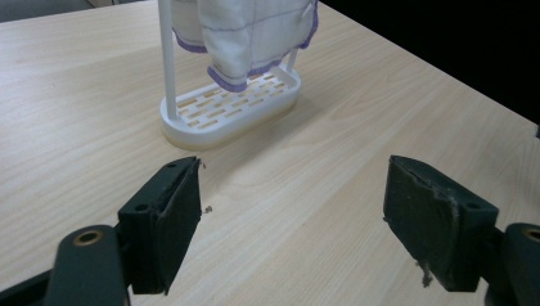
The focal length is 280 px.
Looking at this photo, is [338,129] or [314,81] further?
[314,81]

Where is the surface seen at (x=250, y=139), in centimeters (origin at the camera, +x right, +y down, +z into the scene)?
(-2.0, -1.4, 28.4)

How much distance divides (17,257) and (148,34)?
29.6 cm

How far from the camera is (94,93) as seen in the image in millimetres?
282

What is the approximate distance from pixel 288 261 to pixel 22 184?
0.21 meters

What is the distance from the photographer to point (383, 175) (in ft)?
0.95

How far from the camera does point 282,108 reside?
31.1 cm

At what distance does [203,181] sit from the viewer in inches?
9.50

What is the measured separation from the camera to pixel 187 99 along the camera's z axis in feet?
0.93

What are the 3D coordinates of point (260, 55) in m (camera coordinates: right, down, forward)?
(-0.007, -0.072, 0.207)

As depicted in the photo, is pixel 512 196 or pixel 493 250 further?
pixel 512 196

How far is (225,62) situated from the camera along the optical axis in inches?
7.35

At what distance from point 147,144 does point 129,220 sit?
0.21m

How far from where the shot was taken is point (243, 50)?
187mm

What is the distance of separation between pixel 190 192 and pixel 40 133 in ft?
0.75

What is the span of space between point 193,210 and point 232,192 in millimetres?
148

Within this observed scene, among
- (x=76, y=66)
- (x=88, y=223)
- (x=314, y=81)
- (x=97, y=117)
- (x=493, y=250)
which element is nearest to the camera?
(x=493, y=250)

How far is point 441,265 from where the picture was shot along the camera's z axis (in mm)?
71

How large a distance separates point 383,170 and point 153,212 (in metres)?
0.27

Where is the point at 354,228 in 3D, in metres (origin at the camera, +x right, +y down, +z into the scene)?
(0.073, 0.066, 0.242)

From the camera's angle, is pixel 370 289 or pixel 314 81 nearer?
pixel 370 289

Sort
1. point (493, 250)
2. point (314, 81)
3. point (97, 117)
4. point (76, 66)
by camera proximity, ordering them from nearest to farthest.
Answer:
1. point (493, 250)
2. point (97, 117)
3. point (76, 66)
4. point (314, 81)

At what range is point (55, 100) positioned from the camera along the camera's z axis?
0.874 feet
